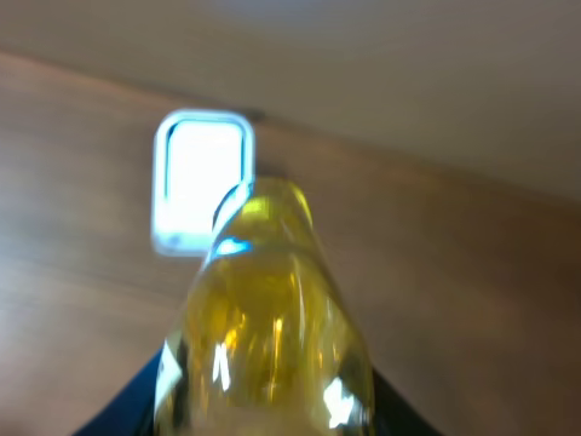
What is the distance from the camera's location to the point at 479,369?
44.3 centimetres

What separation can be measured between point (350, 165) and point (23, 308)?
0.385 m

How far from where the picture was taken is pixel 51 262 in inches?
14.55

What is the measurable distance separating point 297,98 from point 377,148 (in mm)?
125

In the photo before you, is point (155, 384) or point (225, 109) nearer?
point (155, 384)

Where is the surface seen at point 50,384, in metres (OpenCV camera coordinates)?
(-0.216, 0.150, 0.336)

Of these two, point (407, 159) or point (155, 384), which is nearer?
point (155, 384)

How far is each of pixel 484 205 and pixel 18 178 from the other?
21.62 inches

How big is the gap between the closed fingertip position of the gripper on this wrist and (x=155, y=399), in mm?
34

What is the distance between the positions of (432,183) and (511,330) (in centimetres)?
19.3

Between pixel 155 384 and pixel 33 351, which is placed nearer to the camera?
pixel 155 384

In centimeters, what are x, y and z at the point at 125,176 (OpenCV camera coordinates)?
(-18.1, -4.6, 41.8)

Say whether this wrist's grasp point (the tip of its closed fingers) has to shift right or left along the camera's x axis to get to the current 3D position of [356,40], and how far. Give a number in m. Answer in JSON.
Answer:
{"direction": "right", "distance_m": 0.063}

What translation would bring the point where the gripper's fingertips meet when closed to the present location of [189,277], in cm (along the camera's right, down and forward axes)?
(-9.7, 2.7, 30.4)

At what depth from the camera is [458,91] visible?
375 millimetres

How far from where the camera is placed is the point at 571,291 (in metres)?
0.508

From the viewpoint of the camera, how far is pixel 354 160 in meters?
0.496

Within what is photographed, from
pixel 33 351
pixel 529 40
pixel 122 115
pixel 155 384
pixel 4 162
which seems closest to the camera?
pixel 155 384

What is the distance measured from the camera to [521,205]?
0.535m

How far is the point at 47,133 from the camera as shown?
0.412 m

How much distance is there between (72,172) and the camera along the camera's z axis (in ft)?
1.325

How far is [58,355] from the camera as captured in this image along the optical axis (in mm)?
345

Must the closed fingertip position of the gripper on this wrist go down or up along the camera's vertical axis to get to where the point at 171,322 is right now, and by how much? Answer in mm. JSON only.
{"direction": "down", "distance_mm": 69}

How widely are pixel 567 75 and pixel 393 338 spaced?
28.8 cm

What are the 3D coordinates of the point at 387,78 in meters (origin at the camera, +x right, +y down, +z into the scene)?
(0.090, -0.131, 0.374)

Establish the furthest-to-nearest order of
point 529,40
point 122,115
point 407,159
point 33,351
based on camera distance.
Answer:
point 407,159
point 122,115
point 33,351
point 529,40

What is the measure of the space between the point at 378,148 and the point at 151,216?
279mm
